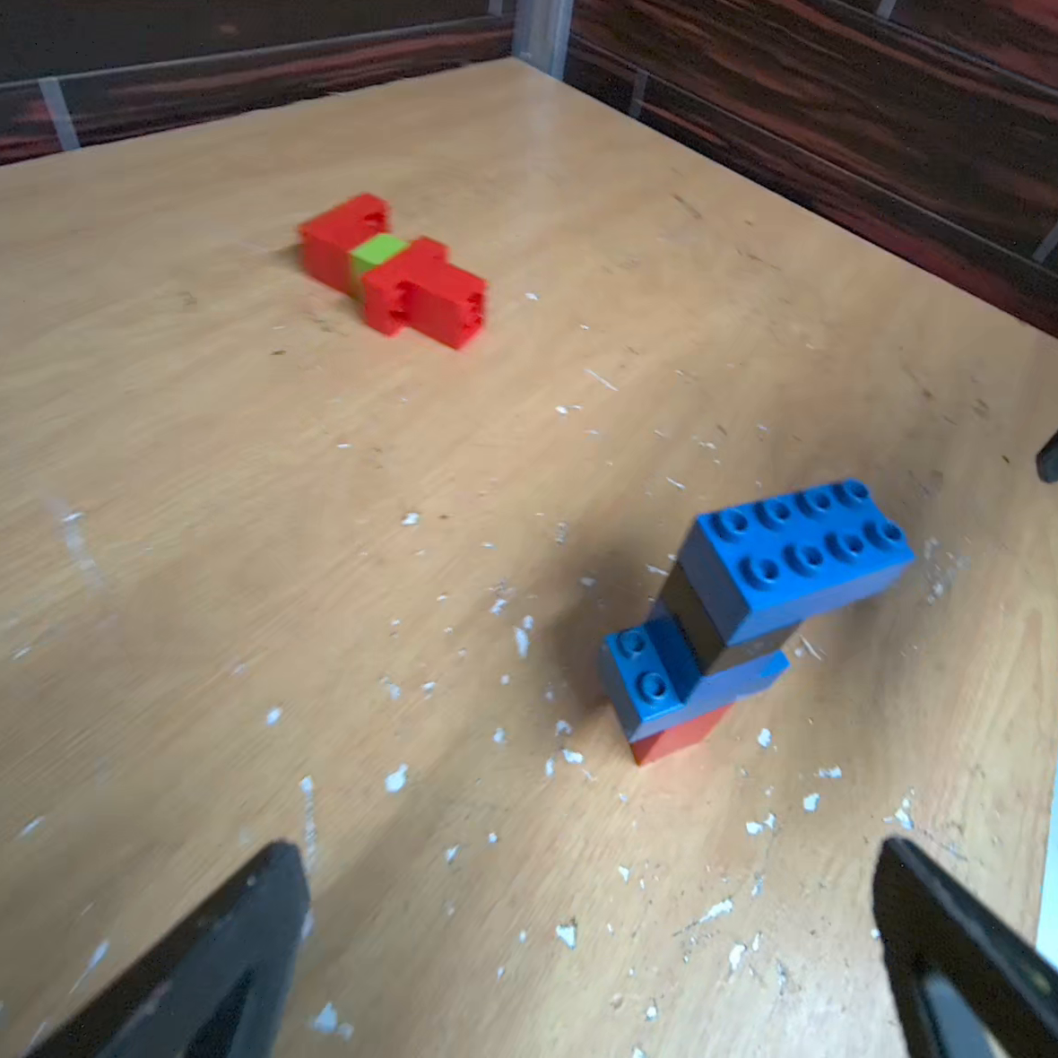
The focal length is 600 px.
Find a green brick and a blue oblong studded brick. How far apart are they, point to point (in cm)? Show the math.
Green brick: at (385, 245), depth ≈ 36.7 cm
Blue oblong studded brick: at (779, 559), depth ≈ 17.5 cm
Gap across the image ≈ 24.3 cm
Depth gap = 36.7 − 17.5 = 19.2 cm
Total distance = √(gap across the image² + depth gap²) = √(24.3² + 19.2²) = 31.0 cm
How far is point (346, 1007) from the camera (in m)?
0.182
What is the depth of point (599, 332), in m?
0.418
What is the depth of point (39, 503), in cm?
25.5
